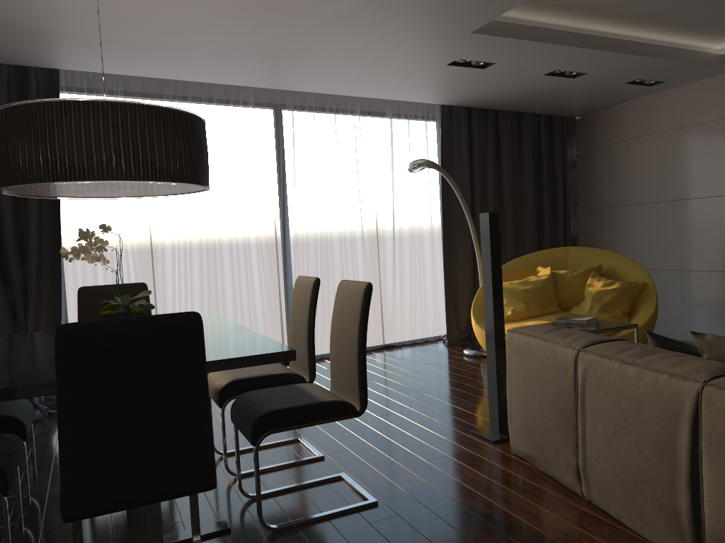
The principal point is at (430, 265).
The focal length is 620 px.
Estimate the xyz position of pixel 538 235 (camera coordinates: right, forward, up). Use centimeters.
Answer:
(128, 744, 36)

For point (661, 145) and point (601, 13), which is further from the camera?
point (661, 145)

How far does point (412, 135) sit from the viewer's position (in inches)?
266

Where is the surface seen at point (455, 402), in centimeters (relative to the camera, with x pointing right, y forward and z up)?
(17, 430, -95)

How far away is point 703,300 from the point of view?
5972mm

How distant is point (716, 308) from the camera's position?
5.85 meters

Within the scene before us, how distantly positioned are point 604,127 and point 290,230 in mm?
3690

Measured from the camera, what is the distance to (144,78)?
5.23m

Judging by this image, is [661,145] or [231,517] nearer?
[231,517]

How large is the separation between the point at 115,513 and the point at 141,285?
1453 mm

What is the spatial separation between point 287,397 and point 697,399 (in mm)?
1629

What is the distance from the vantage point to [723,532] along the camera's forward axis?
5.98ft

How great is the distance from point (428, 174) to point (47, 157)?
4.77 m

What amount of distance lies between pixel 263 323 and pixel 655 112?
4.40 meters

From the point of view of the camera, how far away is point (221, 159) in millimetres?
5566

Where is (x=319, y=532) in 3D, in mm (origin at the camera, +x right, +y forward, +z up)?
(-442, 2465, -1060)

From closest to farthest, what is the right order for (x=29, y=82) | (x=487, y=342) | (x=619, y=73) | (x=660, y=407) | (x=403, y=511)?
(x=660, y=407) → (x=403, y=511) → (x=487, y=342) → (x=29, y=82) → (x=619, y=73)

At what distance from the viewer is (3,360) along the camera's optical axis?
7.78ft

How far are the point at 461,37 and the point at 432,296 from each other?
3.24 m

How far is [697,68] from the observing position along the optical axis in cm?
543

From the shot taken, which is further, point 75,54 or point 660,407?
point 75,54

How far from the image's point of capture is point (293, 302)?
3.55m

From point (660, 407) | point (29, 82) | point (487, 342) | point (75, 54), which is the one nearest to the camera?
point (660, 407)
